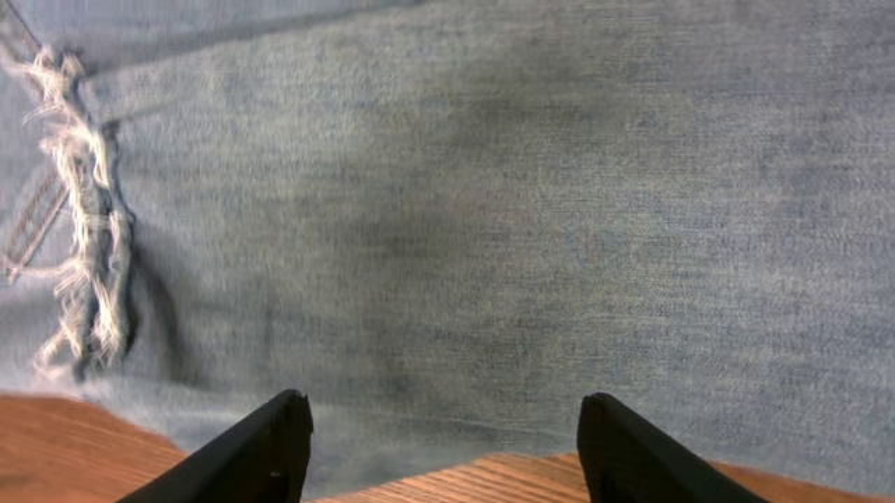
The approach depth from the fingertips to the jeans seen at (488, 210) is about 4.1 in.
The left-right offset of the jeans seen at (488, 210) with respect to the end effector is 0.7 in to the right.
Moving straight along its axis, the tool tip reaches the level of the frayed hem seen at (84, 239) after 4.3 in.
